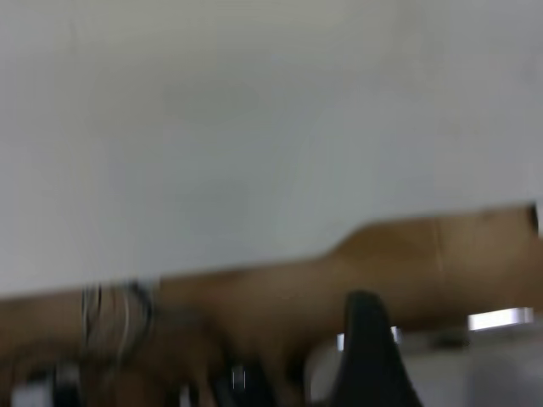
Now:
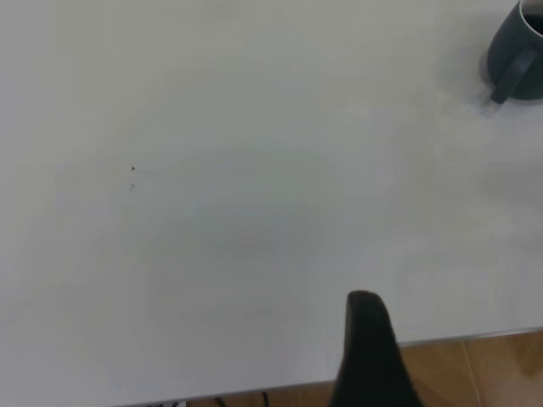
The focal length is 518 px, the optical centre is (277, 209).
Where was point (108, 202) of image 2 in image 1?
[41, 58]
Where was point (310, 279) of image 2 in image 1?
[283, 152]
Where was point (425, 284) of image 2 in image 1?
[406, 156]
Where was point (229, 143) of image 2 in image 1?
out of view
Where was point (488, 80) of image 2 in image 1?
out of view
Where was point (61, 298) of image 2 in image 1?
[2, 175]
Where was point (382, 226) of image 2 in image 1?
[364, 91]
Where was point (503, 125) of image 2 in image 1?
out of view
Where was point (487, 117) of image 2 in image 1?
out of view
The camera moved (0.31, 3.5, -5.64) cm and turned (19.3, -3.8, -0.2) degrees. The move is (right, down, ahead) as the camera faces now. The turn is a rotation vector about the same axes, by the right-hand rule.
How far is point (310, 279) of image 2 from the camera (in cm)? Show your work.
Match in image 1: (283, 152)
Lens distortion: small
With the camera's turn undone = (283, 152) rotated by (-19.3, 3.8, 0.2) degrees = (318, 329)
Disparity in y = 329 - 279 = 50 px
Pixels from centre = 329 - 209 = 120 px
Depth = (focal length · move down - pixels from centre · move ahead) / disparity = (518 · 3.5 - 120 · (-5.64)) / 50 = (1813 - (-676.8)) / 50 = 2489.8 / 50 = 49.8 cm
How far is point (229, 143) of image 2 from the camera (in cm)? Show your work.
Match in image 1: out of view, so can't triangulate
Estimated depth ≈ 55.9 cm
